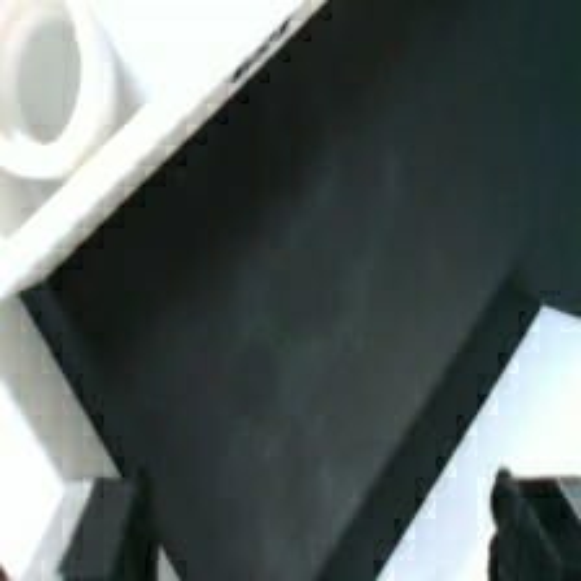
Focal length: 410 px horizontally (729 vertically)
The point at x=520, y=343 is at a depth of 6.8 inches.
The point at x=224, y=281 is at a depth of 5.7 inches.
The point at x=566, y=234 is at a depth of 6.9 inches.
The point at x=424, y=224 is at a depth of 6.3 inches.
